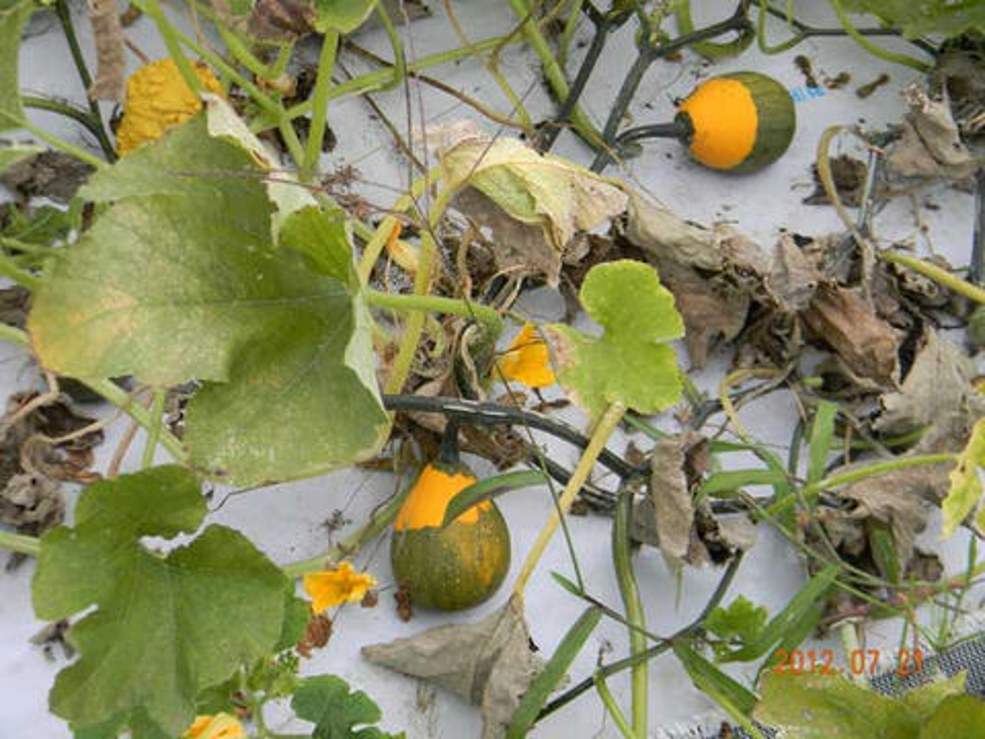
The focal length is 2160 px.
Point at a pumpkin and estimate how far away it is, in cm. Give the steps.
Location: (450, 547)
Opposite edges: (436, 460), (460, 608)
Apparent span = √((460 - 436)² + (608 - 460)²) = 150 px
Actual span ≈ 9.3 cm
Depth = focal length · actual span / apparent span = 2160 · 9.3 / 150 = 133.9 cm
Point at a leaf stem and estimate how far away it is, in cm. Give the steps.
Location: (571, 489)
Opposite edges: (516, 594), (618, 403)
Apparent span = √((618 - 516)² + (594 - 403)²) = 217 px
Actual span ≈ 13.5 cm
Depth = focal length · actual span / apparent span = 2160 · 13.5 / 217 = 134.4 cm
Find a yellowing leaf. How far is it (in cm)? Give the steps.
Location: (528, 200)
Opposite edges: (440, 157), (592, 228)
Apparent span = √((592 - 440)² + (228 - 157)²) = 168 px
Actual span ≈ 9.7 cm
Depth = focal length · actual span / apparent span = 2160 · 9.7 / 168 = 124.7 cm
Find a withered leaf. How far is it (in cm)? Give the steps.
Location: (672, 497)
Opposite edges: (665, 438), (678, 563)
Apparent span = √((678 - 665)² + (563 - 438)²) = 126 px
Actual span ≈ 7.6 cm
Depth = focal length · actual span / apparent span = 2160 · 7.6 / 126 = 130.3 cm
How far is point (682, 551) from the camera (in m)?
1.31
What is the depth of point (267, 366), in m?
1.19
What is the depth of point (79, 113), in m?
1.49
